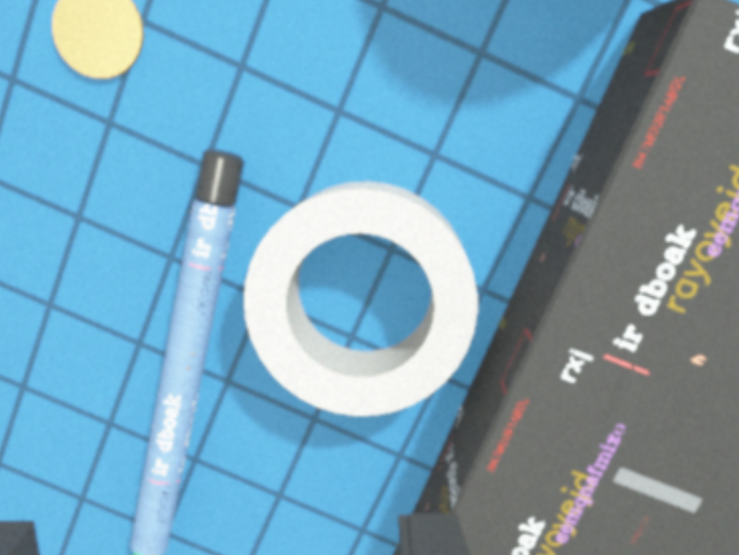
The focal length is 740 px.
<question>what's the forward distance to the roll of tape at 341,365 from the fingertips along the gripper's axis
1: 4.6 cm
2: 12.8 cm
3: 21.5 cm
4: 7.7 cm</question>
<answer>1</answer>
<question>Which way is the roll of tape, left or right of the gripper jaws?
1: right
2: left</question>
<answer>1</answer>
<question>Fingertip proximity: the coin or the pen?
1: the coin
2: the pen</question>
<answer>2</answer>
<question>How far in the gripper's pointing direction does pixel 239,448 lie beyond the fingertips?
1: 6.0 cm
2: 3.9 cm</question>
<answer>1</answer>
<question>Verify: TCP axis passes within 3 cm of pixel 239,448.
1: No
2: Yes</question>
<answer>2</answer>
